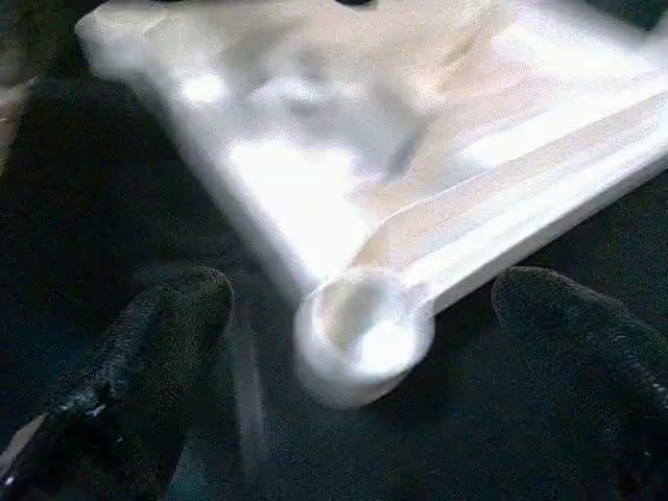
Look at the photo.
Give me the depth of the spot at pixel (600, 480). Answer: 65 mm
Distance from the spot at pixel (601, 325) to the spot at pixel (239, 223)? Answer: 197 mm
Depth to the spot at pixel (195, 297), please. Answer: 80 mm
What's the z-distance of the spot at pixel (153, 388) from the camera? Answer: 67 mm
What's the distance from my viewpoint to the spot at pixel (239, 223)? Answer: 239 mm
distance camera the spot at pixel (601, 325) Answer: 70 mm
